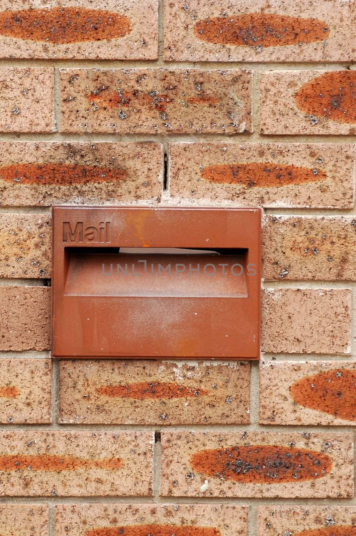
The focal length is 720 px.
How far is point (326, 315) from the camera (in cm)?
88.2
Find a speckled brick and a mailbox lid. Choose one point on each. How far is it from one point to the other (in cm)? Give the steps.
Speckled brick: pixel (156, 101), depth ≈ 87.9 cm
Mailbox lid: pixel (155, 308), depth ≈ 86.4 cm
Difference in the image plane ≈ 25.0 cm
Depth difference = 87.9 − 86.4 = 1.5 cm
Straight-line distance = √(difference in the image plane² + depth difference²) = √(25.0² + 1.5²) = 25.0 cm
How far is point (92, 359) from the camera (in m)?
0.881
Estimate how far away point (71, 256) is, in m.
0.879
